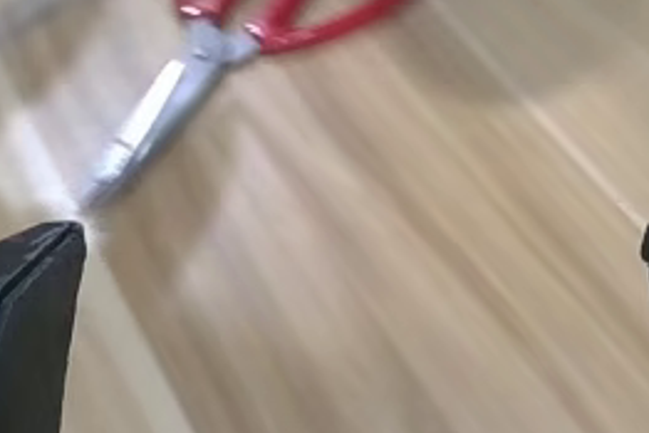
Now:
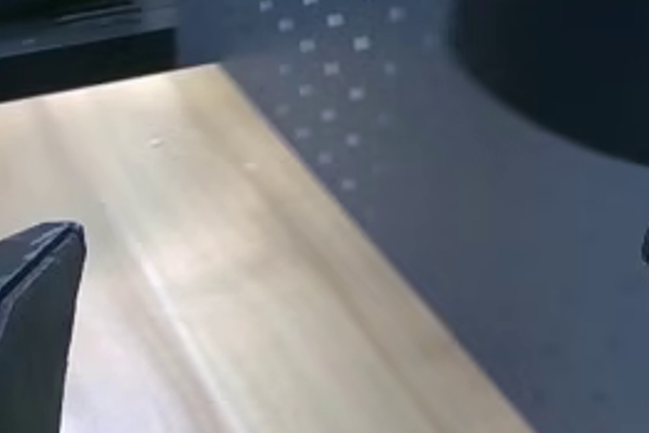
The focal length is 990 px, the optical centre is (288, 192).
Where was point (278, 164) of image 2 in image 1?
out of view
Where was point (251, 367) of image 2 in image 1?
out of view
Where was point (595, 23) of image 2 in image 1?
out of view
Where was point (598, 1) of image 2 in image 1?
out of view
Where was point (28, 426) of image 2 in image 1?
on the gripper
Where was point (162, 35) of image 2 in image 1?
out of view
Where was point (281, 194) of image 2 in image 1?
out of view
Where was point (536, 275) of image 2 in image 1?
out of view
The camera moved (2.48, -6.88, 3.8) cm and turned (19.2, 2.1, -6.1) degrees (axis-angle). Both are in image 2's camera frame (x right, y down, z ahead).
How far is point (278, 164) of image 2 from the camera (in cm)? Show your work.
Same point in image 1: out of view, so can't triangulate
Depth: about 49.9 cm
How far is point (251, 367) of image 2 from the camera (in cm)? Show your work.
Same point in image 1: out of view, so can't triangulate
Depth: about 38.2 cm
